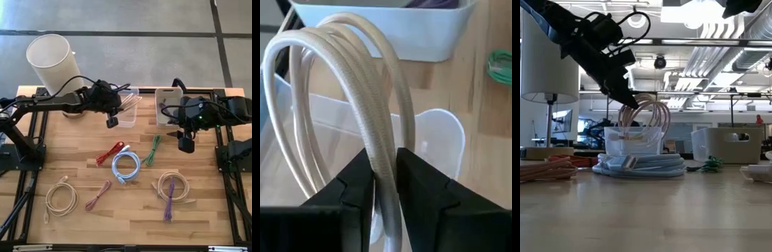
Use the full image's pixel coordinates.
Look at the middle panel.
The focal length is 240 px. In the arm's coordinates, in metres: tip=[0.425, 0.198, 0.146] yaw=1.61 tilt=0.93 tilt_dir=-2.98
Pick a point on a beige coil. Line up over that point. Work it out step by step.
Beige coil: pixel (381, 160)
Going straight down, the gripper lands at: (387, 163)
Offset right in the picture ≈ 0.000 m
Offset up in the picture ≈ -0.009 m
Picture right, in the arm's axes = (cos(yaw), sin(yaw)) = (cos(1.61), sin(1.61)) = (-0.039, 0.999)
Picture up, in the arm's axes = (-sin(yaw), cos(yaw)) = (-0.999, -0.039)
Move = offset right × picture right + offset up × picture up = 0.000 × (-0.039, 0.999) + (-0.009) × (-0.999, -0.039) = (0.009, 0.000) m
New position = tip + move = (0.425, 0.198) + (0.009, 0.000) = (0.434, 0.198) m
Distance to move = √(0.009² + 0.000²) = 0.009 m
Lined up already (within 0.02 m)? 0.009 < 0.02, so yes
